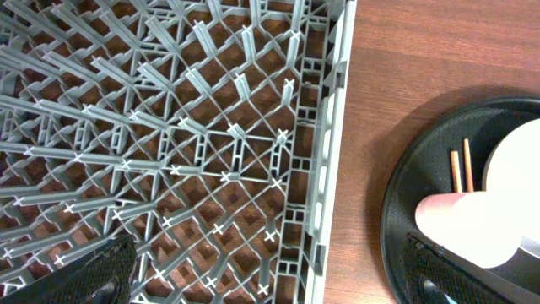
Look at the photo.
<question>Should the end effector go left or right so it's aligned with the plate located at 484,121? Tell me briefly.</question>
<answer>From what I can see, right.</answer>
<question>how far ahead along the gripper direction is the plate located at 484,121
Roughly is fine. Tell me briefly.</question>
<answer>11 inches forward.</answer>
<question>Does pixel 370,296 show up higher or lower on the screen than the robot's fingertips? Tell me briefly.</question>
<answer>Pixel 370,296 is lower in the shot.</answer>
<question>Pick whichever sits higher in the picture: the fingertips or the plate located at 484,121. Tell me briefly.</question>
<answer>The plate located at 484,121 is higher in the picture.</answer>
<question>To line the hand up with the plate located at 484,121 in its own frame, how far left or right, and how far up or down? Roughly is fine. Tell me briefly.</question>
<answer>Go 12 inches right and 2 inches down.</answer>
